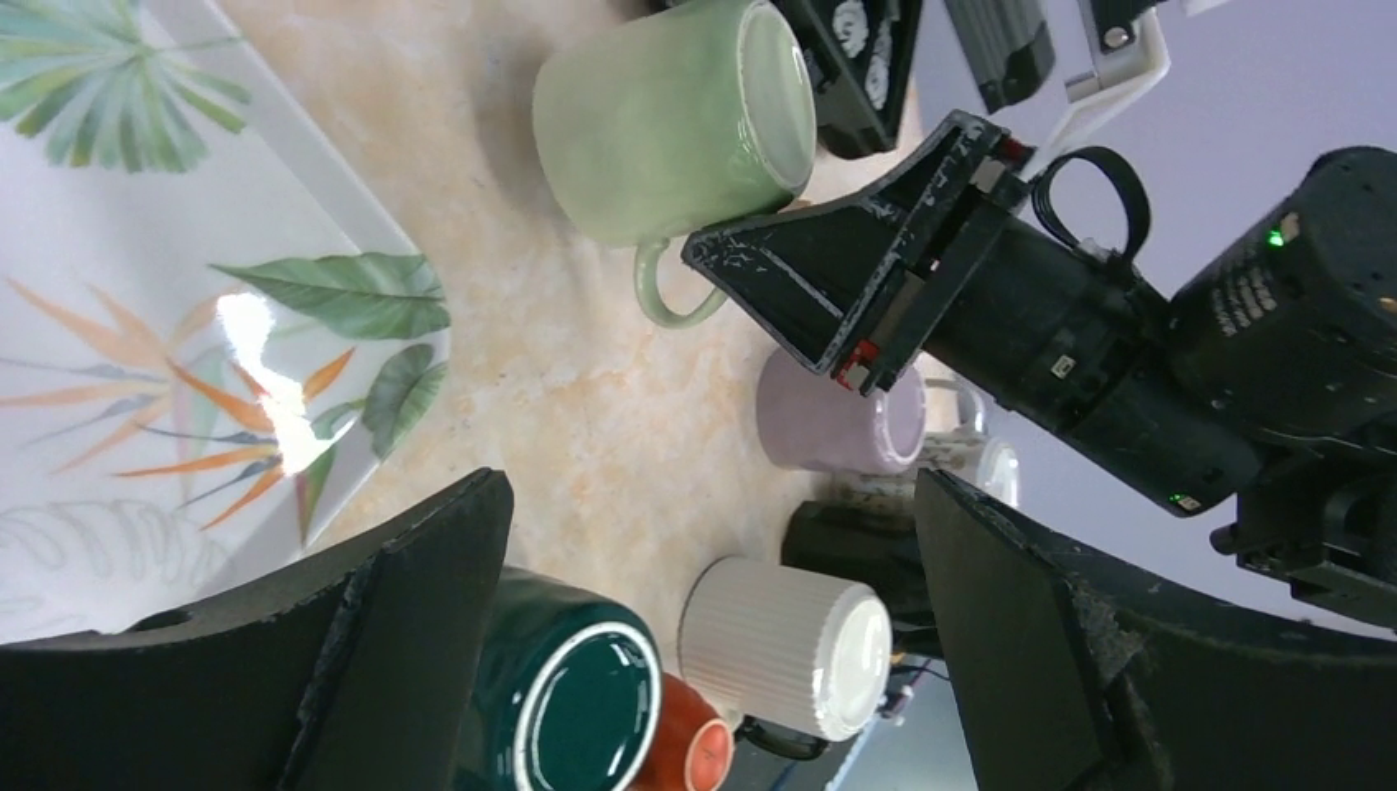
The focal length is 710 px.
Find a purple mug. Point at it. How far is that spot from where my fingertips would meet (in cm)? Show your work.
Where the fingertips would meet: pixel (710, 488), depth ≈ 14.9 cm
Purple mug: pixel (831, 429), depth ≈ 45.0 cm
Ahead = object depth − fingertip depth = 45.0 − 14.9 = 30.1 cm
Right of the fingertips ≈ 7.6 cm
Down from the fingertips ≈ 0.2 cm
Distance = √(ahead² + right² + down²) = √(30.1² + 7.6² + 0.2²) = 31.0 cm
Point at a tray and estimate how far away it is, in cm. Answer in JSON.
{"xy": [224, 320], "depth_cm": 23.0}
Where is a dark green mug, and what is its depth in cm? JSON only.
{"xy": [565, 699], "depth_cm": 24.5}
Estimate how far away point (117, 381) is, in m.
0.208
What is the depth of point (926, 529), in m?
0.141
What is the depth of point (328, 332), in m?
0.257
